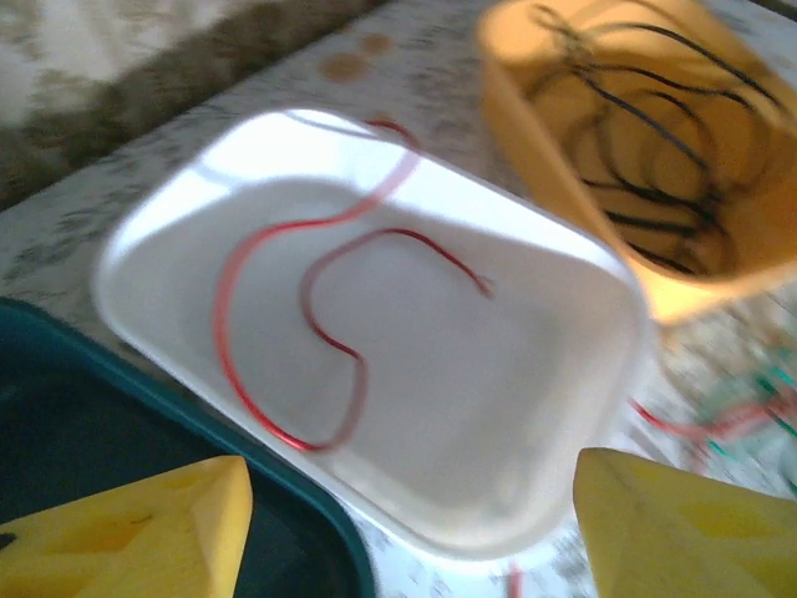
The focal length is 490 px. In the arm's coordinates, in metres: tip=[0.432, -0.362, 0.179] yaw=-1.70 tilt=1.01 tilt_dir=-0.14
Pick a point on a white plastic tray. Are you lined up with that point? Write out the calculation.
White plastic tray: pixel (491, 391)
Spot straight below the gripper: (407, 532)
Gap right in the picture ≈ 0.047 m
Gap up in the picture ≈ 0.076 m
Picture right, in the arm's axes = (cos(yaw), sin(yaw)) = (cos(-1.70), sin(-1.70)) = (-0.129, -0.992)
Picture up, in the arm's axes = (-sin(yaw), cos(yaw)) = (0.992, -0.129)
Move = gap right × picture right + gap up × picture up = 0.047 × (-0.129, -0.992) + 0.076 × (0.992, -0.129) = (0.069, -0.056) m
New position = tip + move = (0.432, -0.362) + (0.069, -0.056) = (0.501, -0.418) m
Length of the move = √(0.069² + (-0.056)²) = 0.089 m
Lined up (within 0.02 m)? 0.089 ≥ 0.02, so no
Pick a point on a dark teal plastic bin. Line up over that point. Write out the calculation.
Dark teal plastic bin: pixel (90, 426)
Spot straight below the gripper: (407, 532)
Gap right in the picture ≈ -0.163 m
Gap up in the picture ≈ 0.057 m
Picture right, in the arm's axes = (cos(yaw), sin(yaw)) = (cos(-1.70), sin(-1.70)) = (-0.129, -0.992)
Picture up, in the arm's axes = (-sin(yaw), cos(yaw)) = (0.992, -0.129)
Move = gap right × picture right + gap up × picture up = -0.163 × (-0.129, -0.992) + 0.057 × (0.992, -0.129) = (0.078, 0.154) m
New position = tip + move = (0.432, -0.362) + (0.078, 0.154) = (0.510, -0.208) m
Length of the move = √(0.078² + 0.154²) = 0.173 m
Lined up already (within 0.02 m)? 0.173 ≥ 0.02, so no
